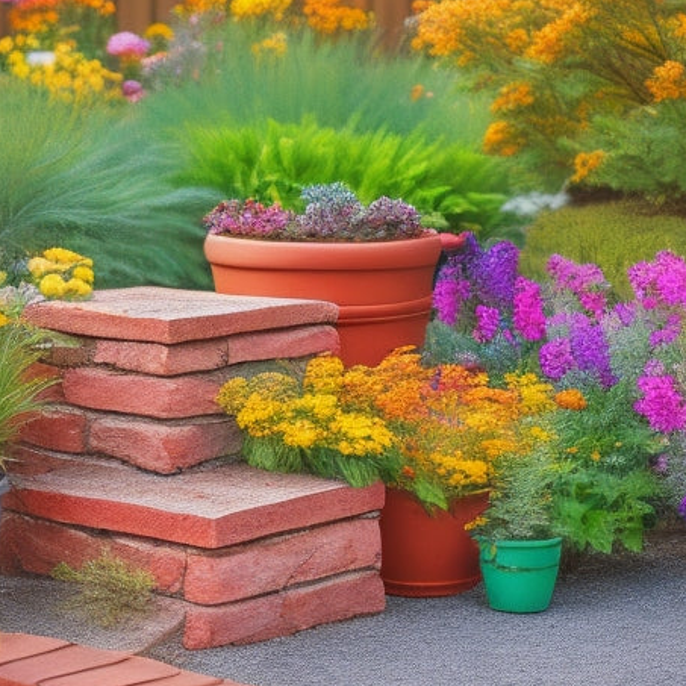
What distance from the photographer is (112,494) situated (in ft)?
12.4

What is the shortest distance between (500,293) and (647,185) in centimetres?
113

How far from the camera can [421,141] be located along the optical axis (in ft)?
17.9

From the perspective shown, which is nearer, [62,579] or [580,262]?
[62,579]

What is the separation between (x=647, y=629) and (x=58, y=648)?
1354mm

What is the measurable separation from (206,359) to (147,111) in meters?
2.44

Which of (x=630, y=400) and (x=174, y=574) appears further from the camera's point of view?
(x=630, y=400)

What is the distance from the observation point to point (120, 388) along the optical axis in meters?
3.98

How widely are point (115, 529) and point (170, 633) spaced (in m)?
0.30

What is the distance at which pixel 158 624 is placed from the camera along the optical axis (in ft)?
11.6

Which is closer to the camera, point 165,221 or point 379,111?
point 165,221

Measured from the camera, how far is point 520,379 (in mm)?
4396

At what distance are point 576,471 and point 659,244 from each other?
1.51 meters

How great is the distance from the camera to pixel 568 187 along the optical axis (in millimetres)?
6615

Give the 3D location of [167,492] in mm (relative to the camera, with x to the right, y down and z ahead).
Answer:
(-390, 333, 3763)

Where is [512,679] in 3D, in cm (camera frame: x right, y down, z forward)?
(34, 68, 346)

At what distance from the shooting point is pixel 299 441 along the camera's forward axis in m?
3.80

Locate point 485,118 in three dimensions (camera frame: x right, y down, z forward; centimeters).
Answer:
(54, -86, 645)

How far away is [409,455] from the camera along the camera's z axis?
404 cm

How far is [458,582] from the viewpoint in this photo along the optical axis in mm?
4181

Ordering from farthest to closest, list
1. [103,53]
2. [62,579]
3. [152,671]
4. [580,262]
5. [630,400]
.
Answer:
1. [103,53]
2. [580,262]
3. [630,400]
4. [62,579]
5. [152,671]

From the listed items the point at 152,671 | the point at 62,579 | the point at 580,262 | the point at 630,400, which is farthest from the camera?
the point at 580,262

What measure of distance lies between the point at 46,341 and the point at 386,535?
0.95 metres
